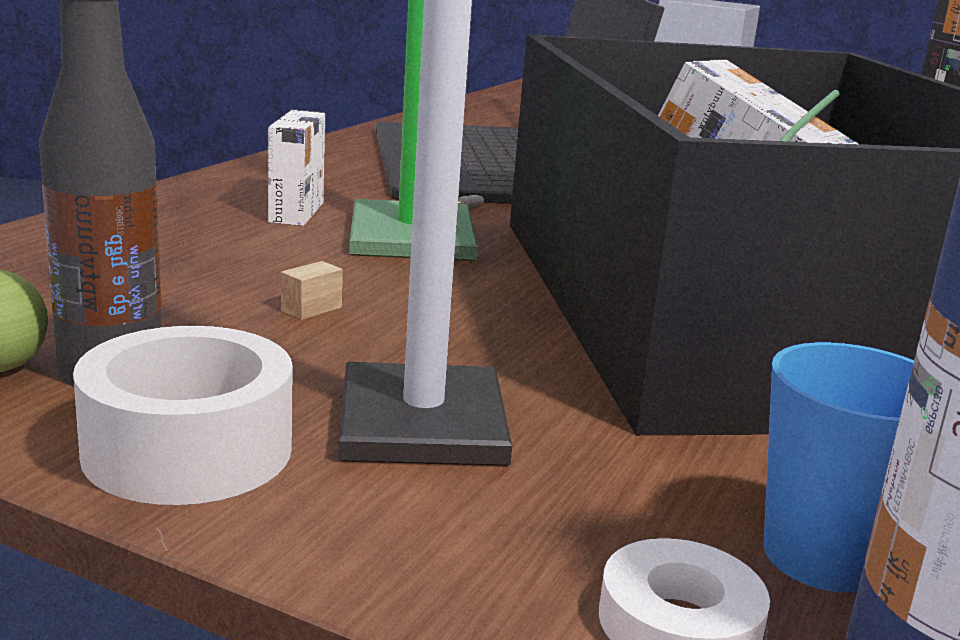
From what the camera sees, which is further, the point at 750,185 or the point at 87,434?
the point at 750,185

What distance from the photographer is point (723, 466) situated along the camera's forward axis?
583 millimetres

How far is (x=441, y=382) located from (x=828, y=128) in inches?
16.29

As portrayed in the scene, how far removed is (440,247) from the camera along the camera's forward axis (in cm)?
55.4

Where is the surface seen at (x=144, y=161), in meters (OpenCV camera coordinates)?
(-0.182, -0.086, 0.581)

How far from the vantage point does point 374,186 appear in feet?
3.49

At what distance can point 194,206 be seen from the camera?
95.6cm

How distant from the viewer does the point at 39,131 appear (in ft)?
14.03

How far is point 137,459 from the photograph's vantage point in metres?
0.50

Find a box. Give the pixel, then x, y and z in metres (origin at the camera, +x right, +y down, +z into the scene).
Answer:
[296, 167], at (-0.155, -0.129, 0.906)

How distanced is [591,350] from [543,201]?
0.18 metres

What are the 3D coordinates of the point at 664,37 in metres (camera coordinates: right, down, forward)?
(0.615, -0.941, 3.565)

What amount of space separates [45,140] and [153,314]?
4.44 inches

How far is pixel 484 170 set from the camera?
3.633ft

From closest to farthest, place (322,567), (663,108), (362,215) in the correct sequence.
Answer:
1. (322,567)
2. (663,108)
3. (362,215)

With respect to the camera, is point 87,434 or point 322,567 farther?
point 87,434

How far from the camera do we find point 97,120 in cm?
56.0

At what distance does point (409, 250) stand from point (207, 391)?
1.010ft
